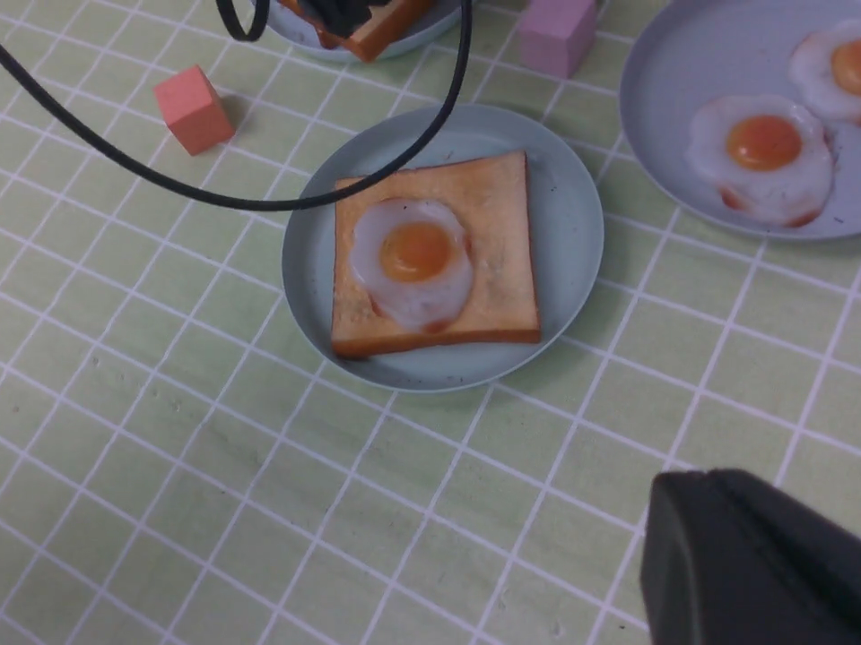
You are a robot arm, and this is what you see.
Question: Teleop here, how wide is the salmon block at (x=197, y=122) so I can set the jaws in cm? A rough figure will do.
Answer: 4 centimetres

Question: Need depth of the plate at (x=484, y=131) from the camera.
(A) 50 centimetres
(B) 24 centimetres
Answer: (A)

